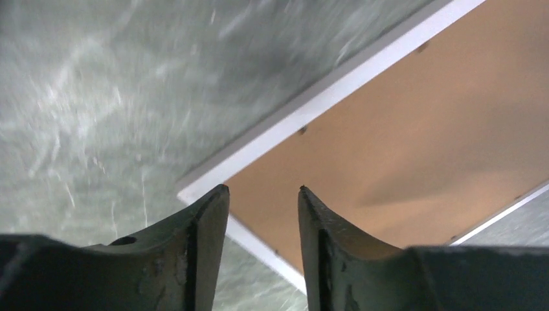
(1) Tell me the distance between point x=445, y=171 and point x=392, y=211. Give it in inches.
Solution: ~2.9 inches
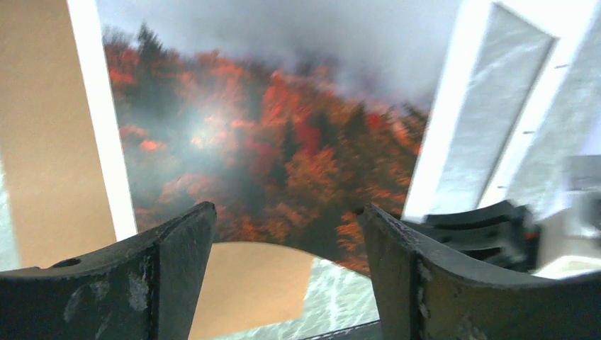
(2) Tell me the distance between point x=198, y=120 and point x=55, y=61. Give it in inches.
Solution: ~4.3 inches
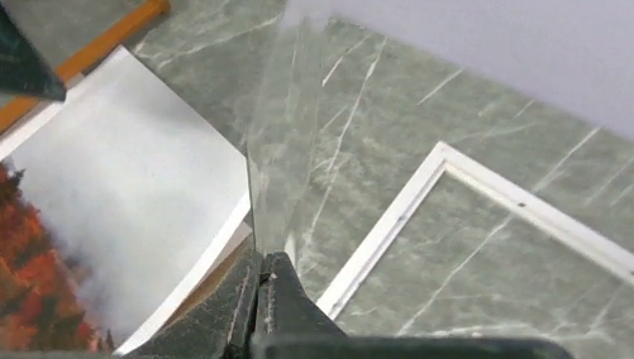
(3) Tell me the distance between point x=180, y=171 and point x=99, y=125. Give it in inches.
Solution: ~4.6 inches
